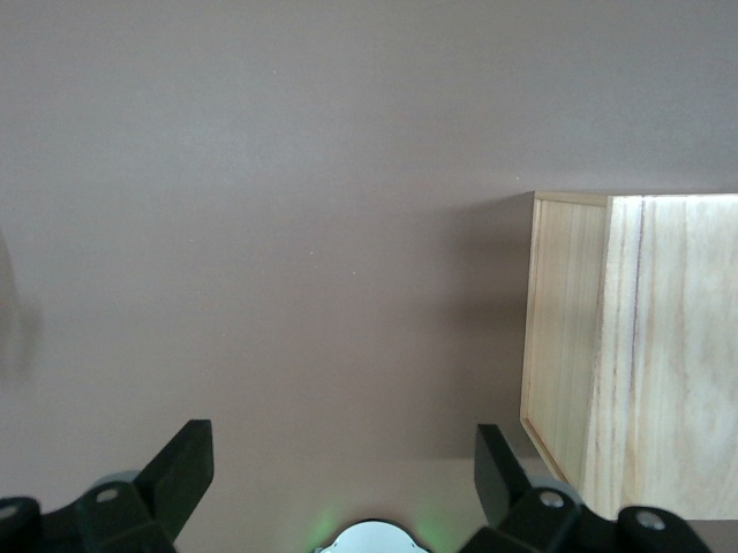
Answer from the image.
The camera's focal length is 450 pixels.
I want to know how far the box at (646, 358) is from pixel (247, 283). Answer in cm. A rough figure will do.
50
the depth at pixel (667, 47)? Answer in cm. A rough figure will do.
57
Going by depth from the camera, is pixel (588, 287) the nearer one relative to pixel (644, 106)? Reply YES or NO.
YES.
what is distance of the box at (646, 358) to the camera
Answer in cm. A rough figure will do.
44
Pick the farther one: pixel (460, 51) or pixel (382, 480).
pixel (382, 480)
